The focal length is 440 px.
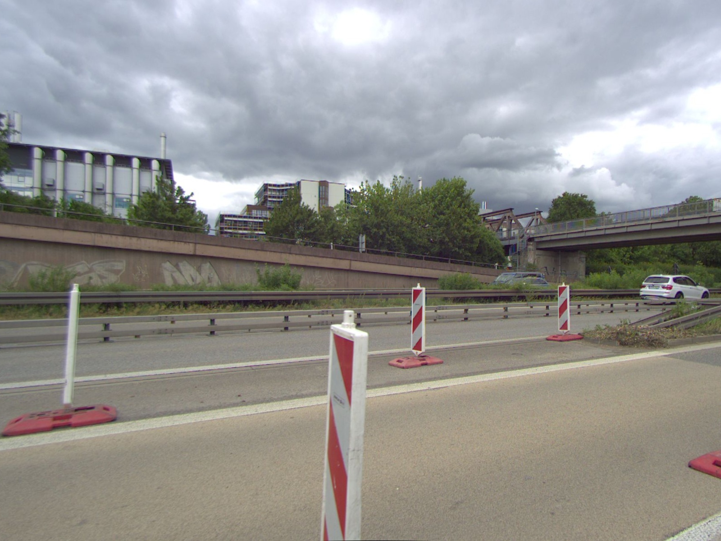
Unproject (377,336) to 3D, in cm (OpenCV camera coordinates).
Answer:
(40, 146, 1025)

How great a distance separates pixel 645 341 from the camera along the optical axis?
923cm

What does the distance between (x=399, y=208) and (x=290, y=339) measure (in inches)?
1906

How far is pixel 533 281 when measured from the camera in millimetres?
24430

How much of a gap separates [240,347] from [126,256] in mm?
19274

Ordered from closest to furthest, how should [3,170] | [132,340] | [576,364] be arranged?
[576,364] → [132,340] → [3,170]

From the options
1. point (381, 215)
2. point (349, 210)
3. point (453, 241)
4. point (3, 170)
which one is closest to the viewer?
point (3, 170)

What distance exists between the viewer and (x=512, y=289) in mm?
21854

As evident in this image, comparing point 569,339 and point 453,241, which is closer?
point 569,339

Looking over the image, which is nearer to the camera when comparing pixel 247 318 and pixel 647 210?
pixel 247 318

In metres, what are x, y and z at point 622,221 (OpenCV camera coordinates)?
(26.72, -4.85, 44.27)

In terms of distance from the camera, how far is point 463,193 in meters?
54.7

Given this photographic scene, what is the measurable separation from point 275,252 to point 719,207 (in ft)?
120

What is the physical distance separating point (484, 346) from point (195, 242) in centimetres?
2127

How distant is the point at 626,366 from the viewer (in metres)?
7.00

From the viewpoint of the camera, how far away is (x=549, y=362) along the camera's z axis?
7210mm

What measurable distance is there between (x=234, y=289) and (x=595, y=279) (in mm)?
20770

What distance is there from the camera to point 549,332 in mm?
10436

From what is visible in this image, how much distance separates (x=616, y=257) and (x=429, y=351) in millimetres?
76484

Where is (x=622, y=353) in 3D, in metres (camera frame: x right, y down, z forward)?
(4.95, 1.50, 8.16)

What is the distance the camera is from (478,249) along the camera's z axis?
59.6m

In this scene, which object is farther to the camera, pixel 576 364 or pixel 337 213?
pixel 337 213

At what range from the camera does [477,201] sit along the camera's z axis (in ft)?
180
